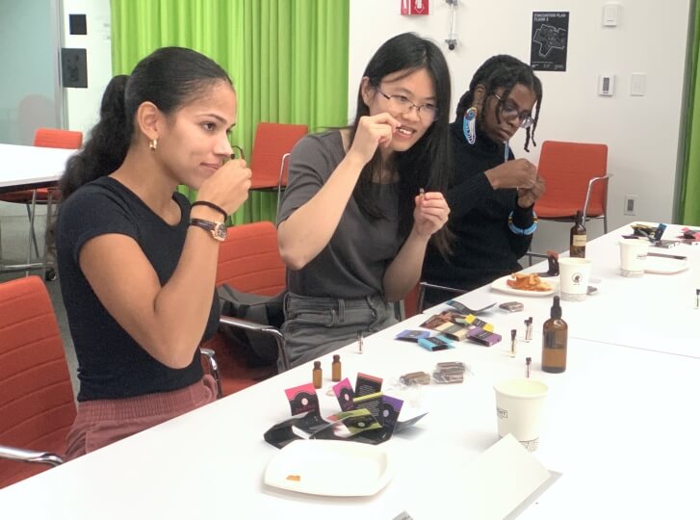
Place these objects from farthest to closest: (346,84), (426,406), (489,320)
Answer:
(346,84), (489,320), (426,406)

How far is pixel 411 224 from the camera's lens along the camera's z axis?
7.73 feet

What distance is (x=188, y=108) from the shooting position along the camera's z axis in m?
1.64

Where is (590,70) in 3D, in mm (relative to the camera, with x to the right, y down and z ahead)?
(1421, -1117, 5031)

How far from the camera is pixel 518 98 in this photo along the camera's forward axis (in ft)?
9.43

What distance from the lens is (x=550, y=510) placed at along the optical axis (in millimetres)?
1158

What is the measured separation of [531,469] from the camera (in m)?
1.23

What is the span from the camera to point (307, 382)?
1.61 m

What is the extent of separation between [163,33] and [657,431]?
232 inches

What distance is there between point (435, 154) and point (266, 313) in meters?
0.63

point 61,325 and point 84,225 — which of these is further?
point 61,325

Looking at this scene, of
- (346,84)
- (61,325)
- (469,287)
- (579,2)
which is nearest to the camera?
(469,287)

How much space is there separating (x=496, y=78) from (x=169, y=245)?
61.8 inches

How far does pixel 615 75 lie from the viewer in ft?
16.3

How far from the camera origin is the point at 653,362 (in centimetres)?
178

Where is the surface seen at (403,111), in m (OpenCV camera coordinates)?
(0.14, -0.38, 2.17)

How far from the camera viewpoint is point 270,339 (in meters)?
2.26

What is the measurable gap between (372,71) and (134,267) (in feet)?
3.16

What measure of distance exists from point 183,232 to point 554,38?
3.87m

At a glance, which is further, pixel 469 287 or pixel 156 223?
pixel 469 287

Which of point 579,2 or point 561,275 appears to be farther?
point 579,2

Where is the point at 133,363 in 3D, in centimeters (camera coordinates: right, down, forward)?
(-42, 20, 164)

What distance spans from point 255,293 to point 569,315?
0.94 m
